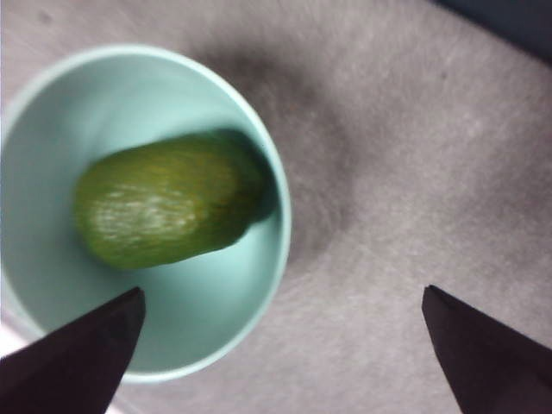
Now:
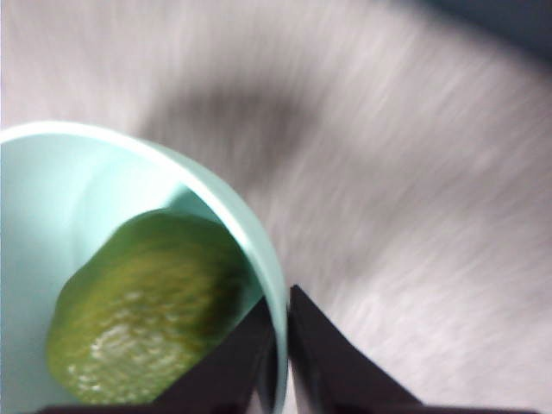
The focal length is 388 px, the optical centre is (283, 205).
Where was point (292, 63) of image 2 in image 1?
[308, 35]
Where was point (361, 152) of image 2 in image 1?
[362, 119]
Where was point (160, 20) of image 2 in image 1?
out of view
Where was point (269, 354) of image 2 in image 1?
on the gripper
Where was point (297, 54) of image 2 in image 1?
[314, 28]
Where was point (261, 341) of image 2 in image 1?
on the gripper
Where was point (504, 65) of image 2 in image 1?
[492, 51]
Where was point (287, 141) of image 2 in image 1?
[297, 104]
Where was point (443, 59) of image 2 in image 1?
[440, 42]
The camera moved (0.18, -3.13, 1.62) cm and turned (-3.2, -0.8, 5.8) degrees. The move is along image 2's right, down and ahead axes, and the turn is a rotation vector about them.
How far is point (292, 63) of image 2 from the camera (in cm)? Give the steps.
Match in image 1: (308, 35)
Lens distortion: small
Without the rotation = (308, 35) rotated by (3.2, 0.8, -5.8) degrees = (295, 6)
Parallax in y = 6 - 63 = -57 px
Pixels from centre = 6 - 205 = -199 px
Depth = (focal length · move down - pixels from centre · move ahead) / parallax = (388 · (-3.13) - (-199) · 1.62) / (-57) = (-1214.44 - (-322.38)) / (-57) = -892.06 / (-57) = 15.7 cm
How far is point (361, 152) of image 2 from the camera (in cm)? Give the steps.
Match in image 1: (362, 119)
Lens distortion: small
Without the rotation = (362, 119) rotated by (3.2, 0.8, -5.8) degrees = (358, 88)
Parallax in y = 88 - 152 = -64 px
Pixels from centre = 88 - 205 = -117 px
Depth = (focal length · move down - pixels from centre · move ahead) / parallax = (388 · (-3.13) - (-117) · 1.62) / (-64) = (-1214.44 - (-189.54)) / (-64) = -1024.9 / (-64) = 16.0 cm
